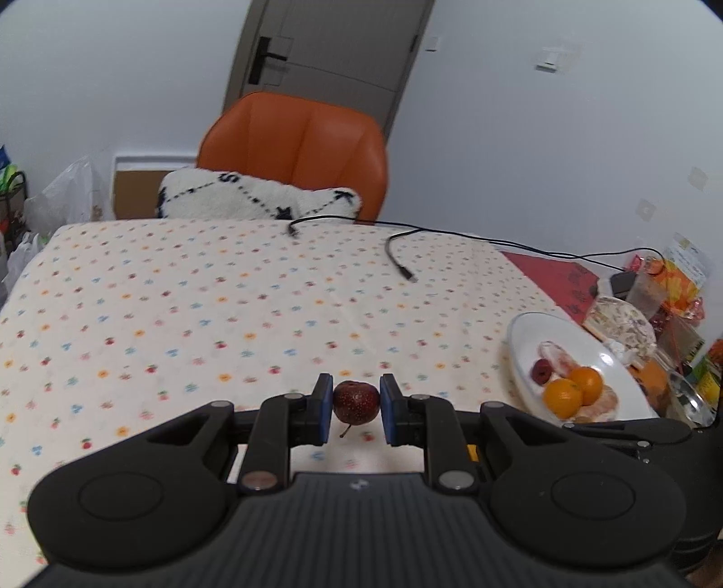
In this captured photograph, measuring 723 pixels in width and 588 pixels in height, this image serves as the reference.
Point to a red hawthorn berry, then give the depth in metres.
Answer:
[356, 401], 0.139 metres

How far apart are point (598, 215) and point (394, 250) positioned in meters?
0.763

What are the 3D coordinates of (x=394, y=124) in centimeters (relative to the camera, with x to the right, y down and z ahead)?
(19.4, -96.1, 163.7)

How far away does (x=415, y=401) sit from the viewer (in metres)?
0.108

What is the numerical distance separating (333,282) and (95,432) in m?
0.264

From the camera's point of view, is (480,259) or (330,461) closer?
(330,461)

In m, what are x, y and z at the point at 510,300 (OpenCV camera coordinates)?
(0.216, -0.003, 0.448)

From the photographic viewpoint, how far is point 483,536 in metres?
0.044

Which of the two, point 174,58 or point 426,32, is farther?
point 426,32

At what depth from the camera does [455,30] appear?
3.795 feet

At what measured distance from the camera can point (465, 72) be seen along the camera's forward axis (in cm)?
116.8

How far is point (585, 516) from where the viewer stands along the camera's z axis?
4.2cm

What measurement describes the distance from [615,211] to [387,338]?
893mm

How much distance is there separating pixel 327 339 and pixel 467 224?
114.3cm

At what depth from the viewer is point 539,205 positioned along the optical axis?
0.975 metres

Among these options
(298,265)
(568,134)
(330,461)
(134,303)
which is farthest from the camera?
(568,134)

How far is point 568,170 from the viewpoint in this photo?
2.831 feet

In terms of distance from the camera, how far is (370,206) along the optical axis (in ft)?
2.582
